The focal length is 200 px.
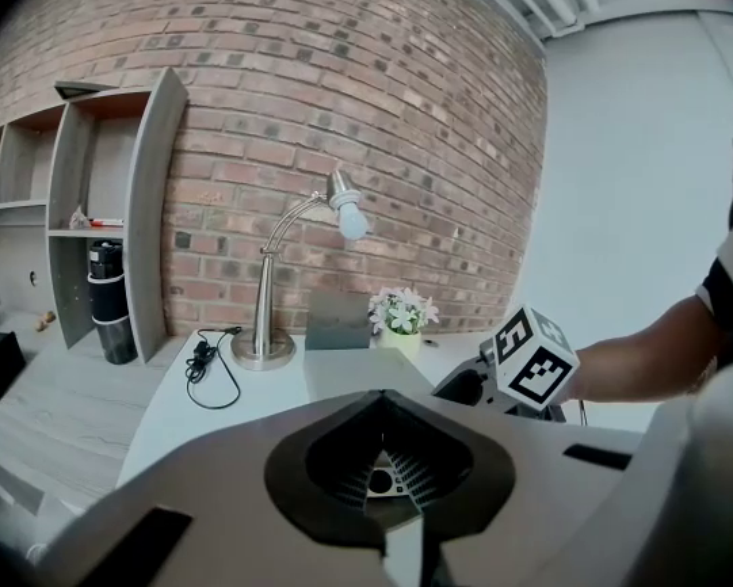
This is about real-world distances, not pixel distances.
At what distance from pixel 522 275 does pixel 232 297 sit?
1237 mm

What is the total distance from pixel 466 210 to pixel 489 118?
1.349 feet

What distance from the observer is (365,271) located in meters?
0.600

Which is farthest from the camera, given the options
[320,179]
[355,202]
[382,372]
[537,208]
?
[537,208]

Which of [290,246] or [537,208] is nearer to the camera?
[290,246]

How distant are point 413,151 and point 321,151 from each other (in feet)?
0.897

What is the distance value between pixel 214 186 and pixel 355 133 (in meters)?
0.374

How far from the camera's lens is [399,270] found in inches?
25.27

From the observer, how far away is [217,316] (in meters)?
0.484

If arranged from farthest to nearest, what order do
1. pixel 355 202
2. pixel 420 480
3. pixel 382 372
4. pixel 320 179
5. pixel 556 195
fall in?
pixel 556 195 → pixel 320 179 → pixel 382 372 → pixel 355 202 → pixel 420 480

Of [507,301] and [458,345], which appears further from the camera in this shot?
[507,301]

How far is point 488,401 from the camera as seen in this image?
0.196 metres

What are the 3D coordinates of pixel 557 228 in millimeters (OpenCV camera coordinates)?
(916, -318, 732)

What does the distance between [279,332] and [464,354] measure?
60.7cm

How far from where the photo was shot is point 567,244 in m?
0.692

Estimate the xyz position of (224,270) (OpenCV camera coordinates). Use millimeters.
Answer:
(-357, -58, 459)

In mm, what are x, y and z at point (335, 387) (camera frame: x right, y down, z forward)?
(-57, 168, 349)

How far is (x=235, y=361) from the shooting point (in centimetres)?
40.3

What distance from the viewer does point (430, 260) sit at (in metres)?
0.676

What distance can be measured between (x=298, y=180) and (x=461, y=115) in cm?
60.3

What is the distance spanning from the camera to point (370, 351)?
487mm

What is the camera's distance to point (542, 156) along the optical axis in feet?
2.431

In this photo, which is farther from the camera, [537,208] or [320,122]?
[537,208]
